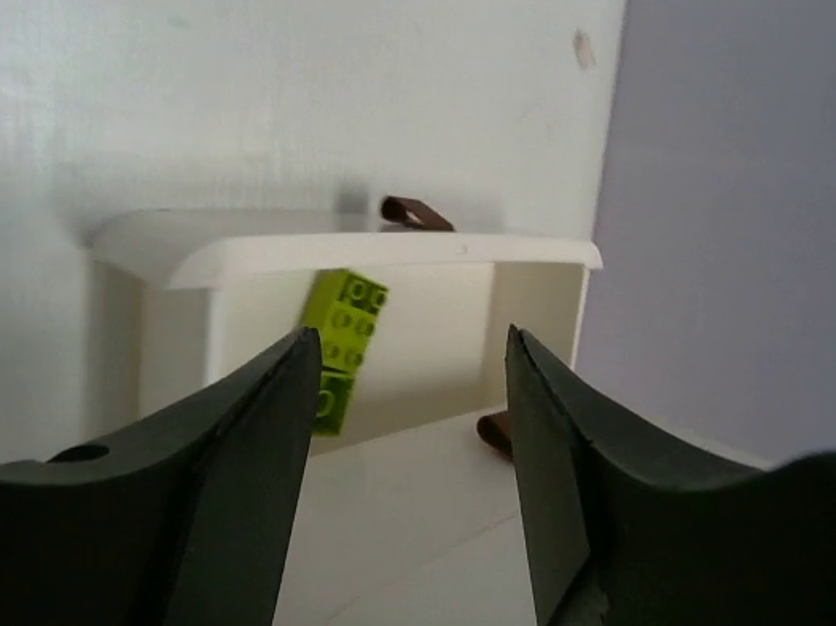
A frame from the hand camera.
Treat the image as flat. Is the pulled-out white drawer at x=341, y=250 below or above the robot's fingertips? In the image, the pulled-out white drawer at x=341, y=250 is above the robot's fingertips.
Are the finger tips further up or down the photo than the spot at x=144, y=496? In the photo, the finger tips appear further up.
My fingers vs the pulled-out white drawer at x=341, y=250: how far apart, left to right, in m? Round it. Approximately 0.03 m left.
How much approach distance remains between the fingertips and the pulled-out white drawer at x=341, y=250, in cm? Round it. About 8 cm along the axis.
